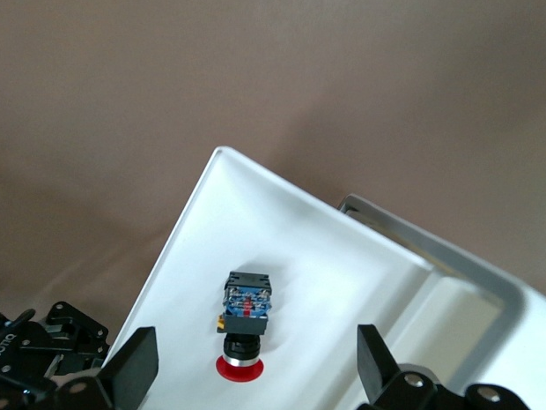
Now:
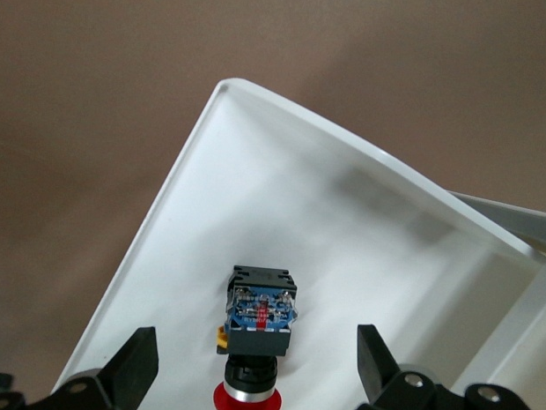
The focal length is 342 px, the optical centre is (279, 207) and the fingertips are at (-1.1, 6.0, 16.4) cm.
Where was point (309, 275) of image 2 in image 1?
[284, 278]
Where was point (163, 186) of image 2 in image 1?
[179, 219]
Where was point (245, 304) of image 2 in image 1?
[235, 299]
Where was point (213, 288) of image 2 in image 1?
[215, 287]
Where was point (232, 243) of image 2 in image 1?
[228, 256]
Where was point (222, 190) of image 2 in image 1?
[220, 220]
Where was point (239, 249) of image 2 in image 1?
[233, 260]
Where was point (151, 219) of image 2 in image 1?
[172, 241]
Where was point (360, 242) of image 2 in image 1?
[320, 255]
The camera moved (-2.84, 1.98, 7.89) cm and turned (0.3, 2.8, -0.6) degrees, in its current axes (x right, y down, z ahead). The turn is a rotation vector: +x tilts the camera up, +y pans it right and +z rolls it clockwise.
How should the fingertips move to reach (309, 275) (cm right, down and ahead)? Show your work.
Same point in image 1: (284, 278)
Lens distortion: small
Corrected for the turn = (284, 278) rotated by (-0.3, -2.8, 0.6) degrees = (267, 280)
Parallax in x = 267 − 309 = -42 px
Pixels from centre = 267 − 279 = -12 px
Depth = (focal length × move right − pixels from centre × move ahead) ÷ parallax = (342 × (-2.84) − (-12) × 7.89) ÷ (-42) = (-971.28 − (-94.68)) ÷ (-42) = -876.6 ÷ (-42) = 20.9 cm
Right of the camera = (x − centre x) × depth ÷ focal length = (309 − 279) × 20.9 ÷ 342 = 1.8 cm
Down from the camera = (y − centre y) × depth ÷ focal length = (275 − 207) × 20.9 ÷ 342 = 4.2 cm
Offset = (right, down, depth) − fingertips = (1.8, 4.2, 20.9) − (-1.1, 6.0, 16.4) = (2.9, -1.8, 4.5) cm
Between the fingers? no
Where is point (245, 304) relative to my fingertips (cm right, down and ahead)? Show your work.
Same point in image 1: (235, 299)
Lens distortion: small
Corrected for the turn = (235, 299) rotated by (-0.3, -2.8, 0.6) degrees = (217, 301)
Parallax in x = 217 − 245 = -28 px
Pixels from centre = 217 − 279 = -62 px
Depth = (focal length × move right − pixels from centre × move ahead) ÷ parallax = (342 × (-2.84) − (-62) × 7.89) ÷ (-28) = (-971.28 − (-489.18)) ÷ (-28) = -482.1 ÷ (-28) = 17.2 cm
Right of the camera = (x − centre x) × depth ÷ focal length = (245 − 279) × 17.2 ÷ 342 = -1.7 cm
Down from the camera = (y − centre y) × depth ÷ focal length = (304 − 207) × 17.2 ÷ 342 = 4.9 cm
Offset = (right, down, depth) − fingertips = (-1.7, 4.9, 17.2) − (-1.1, 6.0, 16.4) = (-0.6, -1.1, 0.8) cm
Between the fingers? maybe
